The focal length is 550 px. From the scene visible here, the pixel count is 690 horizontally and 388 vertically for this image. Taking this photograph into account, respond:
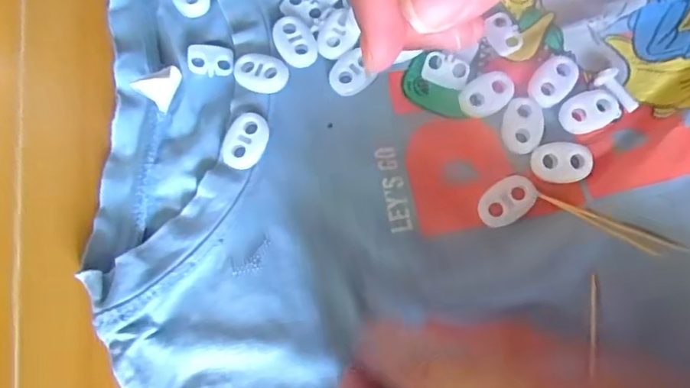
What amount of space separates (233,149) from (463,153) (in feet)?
0.294

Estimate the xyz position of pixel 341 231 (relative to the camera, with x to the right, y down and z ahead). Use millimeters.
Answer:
(-1, 14, 208)

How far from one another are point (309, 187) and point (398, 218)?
3.6 centimetres

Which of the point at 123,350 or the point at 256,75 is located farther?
the point at 256,75

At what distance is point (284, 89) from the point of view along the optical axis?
21.9cm

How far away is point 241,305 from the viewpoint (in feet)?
0.668

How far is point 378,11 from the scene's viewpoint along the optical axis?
139mm

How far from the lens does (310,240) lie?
208mm

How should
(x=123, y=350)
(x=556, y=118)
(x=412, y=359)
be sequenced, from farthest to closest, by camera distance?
1. (x=556, y=118)
2. (x=123, y=350)
3. (x=412, y=359)

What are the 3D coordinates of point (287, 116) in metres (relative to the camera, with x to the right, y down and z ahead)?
(-0.023, -0.031, 0.217)

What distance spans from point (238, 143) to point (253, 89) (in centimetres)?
2.4

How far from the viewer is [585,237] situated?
0.670 feet

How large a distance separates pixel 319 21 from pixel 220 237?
0.096m

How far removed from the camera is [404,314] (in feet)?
0.646

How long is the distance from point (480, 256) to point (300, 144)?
0.081m

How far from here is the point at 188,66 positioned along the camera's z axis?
0.220 meters

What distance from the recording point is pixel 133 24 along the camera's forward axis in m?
0.231

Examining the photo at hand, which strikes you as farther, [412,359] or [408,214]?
[408,214]

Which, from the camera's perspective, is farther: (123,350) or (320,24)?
(320,24)

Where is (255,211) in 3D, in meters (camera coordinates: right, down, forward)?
(-0.035, 0.007, 0.211)

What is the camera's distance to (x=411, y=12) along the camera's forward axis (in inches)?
5.70

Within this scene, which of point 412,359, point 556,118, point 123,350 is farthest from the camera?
point 556,118

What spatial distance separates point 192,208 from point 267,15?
0.085 metres
